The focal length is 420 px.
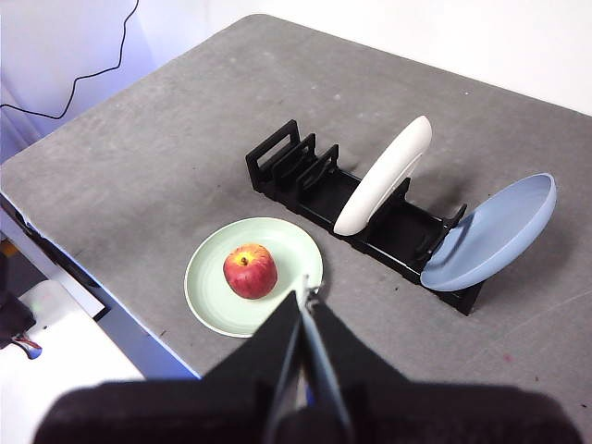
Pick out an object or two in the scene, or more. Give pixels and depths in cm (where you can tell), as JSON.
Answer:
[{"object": "green plate", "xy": [278, 241], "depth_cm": 64.5}, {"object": "black cable", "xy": [89, 76]}]

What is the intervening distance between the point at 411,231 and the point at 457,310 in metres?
0.137

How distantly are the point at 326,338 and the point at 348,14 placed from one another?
1023 mm

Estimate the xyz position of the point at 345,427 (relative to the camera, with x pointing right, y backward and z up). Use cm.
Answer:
(0.7, -7.3, -3.6)

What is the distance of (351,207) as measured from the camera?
0.509 m

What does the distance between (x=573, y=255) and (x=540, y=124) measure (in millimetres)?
288

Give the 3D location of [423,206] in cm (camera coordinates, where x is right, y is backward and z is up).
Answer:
(19.4, -67.5, 2.3)

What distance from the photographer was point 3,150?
3.620 feet

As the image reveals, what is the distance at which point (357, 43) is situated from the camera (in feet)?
3.283

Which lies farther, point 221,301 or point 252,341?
point 221,301

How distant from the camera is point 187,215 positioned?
0.702 m

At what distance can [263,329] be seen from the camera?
100mm

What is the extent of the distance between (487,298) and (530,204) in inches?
5.50

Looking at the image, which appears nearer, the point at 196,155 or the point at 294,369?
the point at 294,369

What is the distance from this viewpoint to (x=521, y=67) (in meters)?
0.804

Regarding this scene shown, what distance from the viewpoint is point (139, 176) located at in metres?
0.770

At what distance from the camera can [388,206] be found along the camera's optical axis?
62.2 cm

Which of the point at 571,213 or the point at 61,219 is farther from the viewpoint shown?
the point at 61,219
